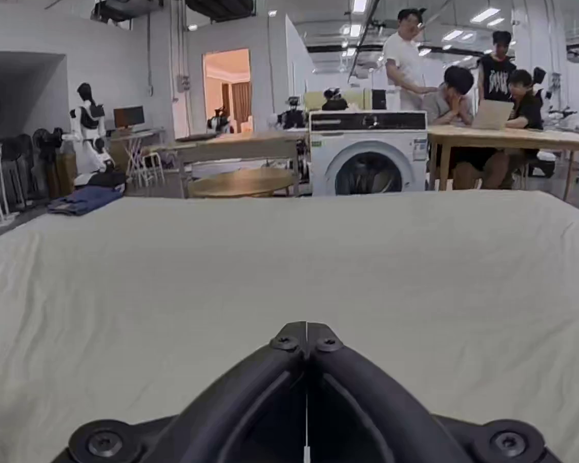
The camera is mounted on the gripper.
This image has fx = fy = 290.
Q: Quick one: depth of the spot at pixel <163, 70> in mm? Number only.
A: 5163
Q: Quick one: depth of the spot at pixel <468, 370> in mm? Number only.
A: 275
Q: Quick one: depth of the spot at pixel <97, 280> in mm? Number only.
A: 506
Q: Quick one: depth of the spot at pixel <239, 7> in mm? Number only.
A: 4658
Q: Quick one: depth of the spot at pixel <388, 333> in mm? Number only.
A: 360
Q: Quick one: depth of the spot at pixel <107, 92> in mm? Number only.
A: 4409
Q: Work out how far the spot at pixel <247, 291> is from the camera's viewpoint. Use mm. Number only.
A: 478
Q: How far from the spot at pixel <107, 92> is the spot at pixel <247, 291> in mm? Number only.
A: 5834
